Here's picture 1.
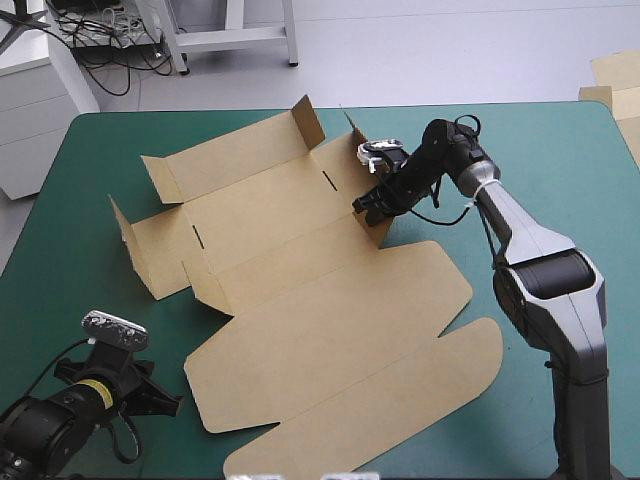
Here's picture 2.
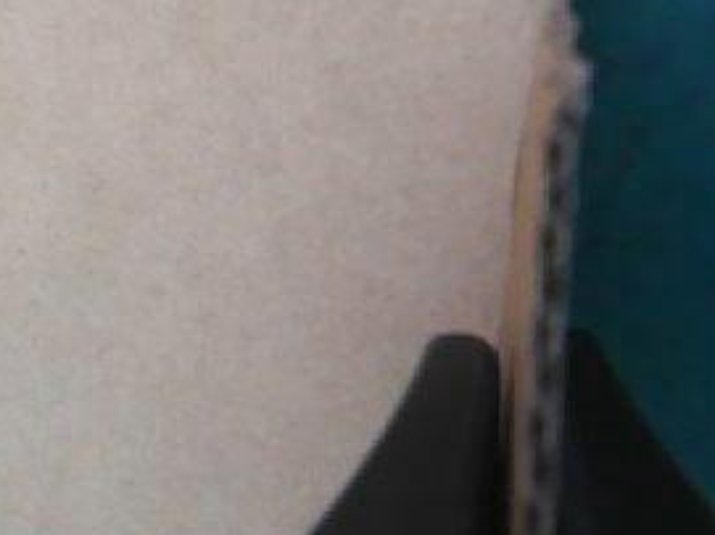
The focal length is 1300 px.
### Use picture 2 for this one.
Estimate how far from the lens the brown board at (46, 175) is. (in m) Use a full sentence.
The range from the camera to the brown board at (46, 175) is 0.179m.

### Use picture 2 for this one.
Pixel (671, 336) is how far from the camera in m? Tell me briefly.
Pixel (671, 336) is at a depth of 0.140m.

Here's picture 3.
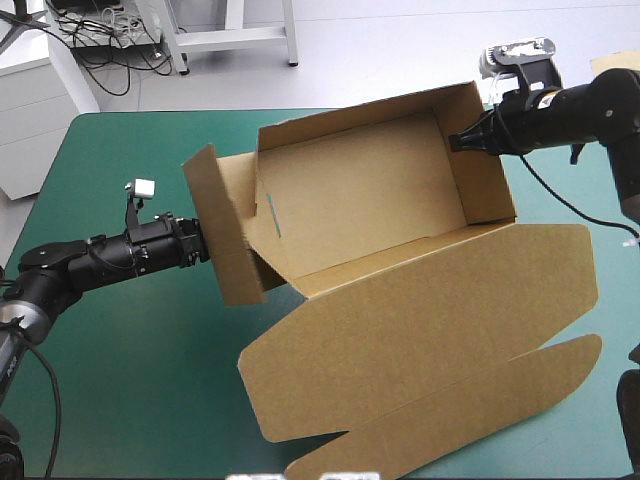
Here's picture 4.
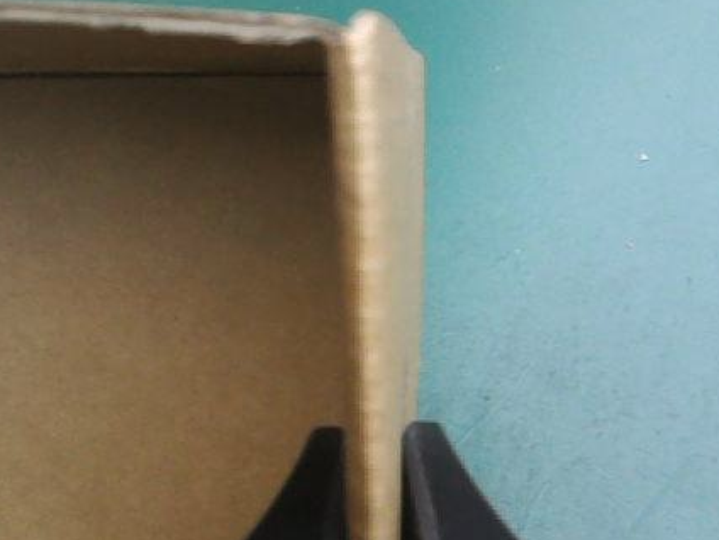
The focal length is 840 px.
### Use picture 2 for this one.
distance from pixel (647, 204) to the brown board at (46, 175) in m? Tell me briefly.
Pixel (647, 204) and the brown board at (46, 175) are 0.083m apart.

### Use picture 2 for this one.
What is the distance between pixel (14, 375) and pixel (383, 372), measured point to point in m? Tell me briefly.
Going straight from pixel (14, 375) to pixel (383, 372) covers 0.056m.

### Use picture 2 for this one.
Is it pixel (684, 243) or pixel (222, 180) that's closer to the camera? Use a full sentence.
Between pixel (684, 243) and pixel (222, 180), the one more in the foreground is pixel (684, 243).

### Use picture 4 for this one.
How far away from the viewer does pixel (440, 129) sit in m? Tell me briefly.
Measured from the camera, pixel (440, 129) is 0.471m away.

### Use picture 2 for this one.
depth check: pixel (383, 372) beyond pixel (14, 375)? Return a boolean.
false

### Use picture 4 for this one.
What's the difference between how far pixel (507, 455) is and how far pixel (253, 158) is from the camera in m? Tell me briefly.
Relative to pixel (253, 158), pixel (507, 455) is further back by 0.234m.

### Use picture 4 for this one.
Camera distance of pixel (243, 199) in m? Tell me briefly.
The photo places pixel (243, 199) at a depth of 0.167m.

